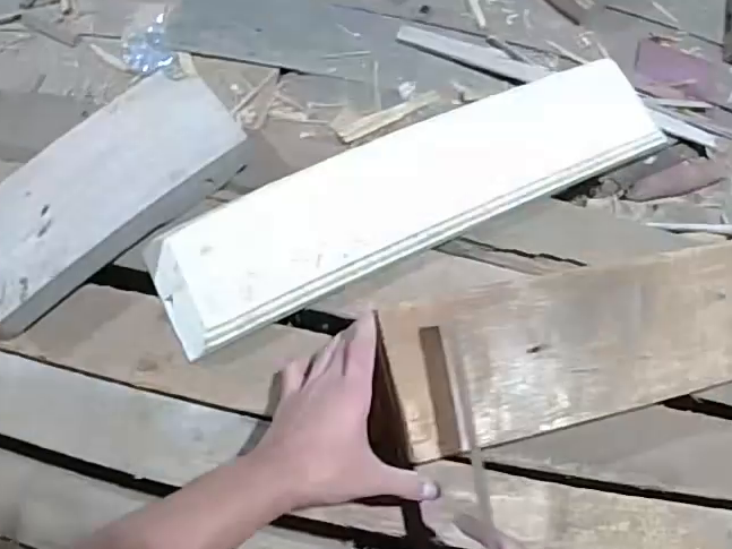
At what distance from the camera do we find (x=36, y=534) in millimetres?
500

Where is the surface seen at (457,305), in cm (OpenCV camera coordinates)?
(6.6, 2.2, 50.2)

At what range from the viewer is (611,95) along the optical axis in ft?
2.085

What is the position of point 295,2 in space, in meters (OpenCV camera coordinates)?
(-0.089, -0.328, 0.794)

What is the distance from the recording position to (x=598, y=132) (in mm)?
611

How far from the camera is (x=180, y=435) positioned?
20.90 inches

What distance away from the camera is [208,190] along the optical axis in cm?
57.7

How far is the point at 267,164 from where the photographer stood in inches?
23.33

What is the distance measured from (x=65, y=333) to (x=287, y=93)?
1.198 ft

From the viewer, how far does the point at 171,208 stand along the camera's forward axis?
556mm

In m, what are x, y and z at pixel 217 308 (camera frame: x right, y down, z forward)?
(-0.114, 0.025, 0.529)

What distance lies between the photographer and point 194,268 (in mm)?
537

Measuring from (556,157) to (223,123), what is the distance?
0.287 m

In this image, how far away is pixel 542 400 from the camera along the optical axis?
48.9 centimetres
